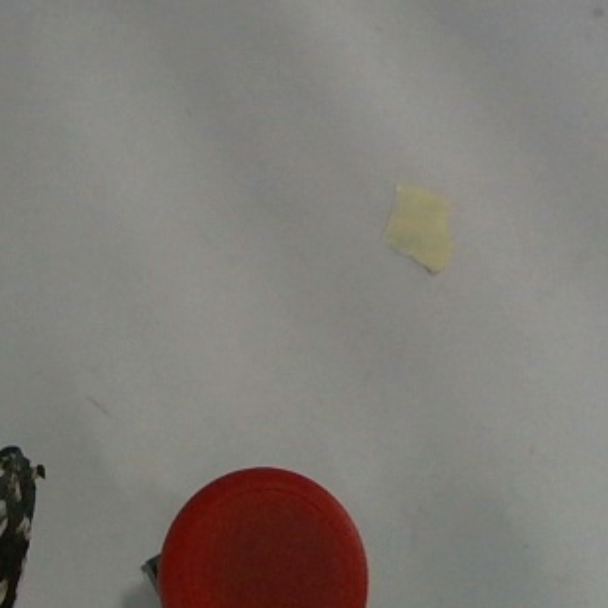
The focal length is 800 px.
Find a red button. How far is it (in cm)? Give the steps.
Location: (265, 563)
Edge pixels: (159, 580), (367, 580)
Size in the image = 367 - 159 = 208 px
Real size ≈ 3.7 cm
Depth = focal length · real size / size in the image = 800 · 3.7 / 208 = 14.2 cm
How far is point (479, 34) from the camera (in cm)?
33.6
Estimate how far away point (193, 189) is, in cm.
26.3
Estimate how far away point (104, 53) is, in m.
0.28
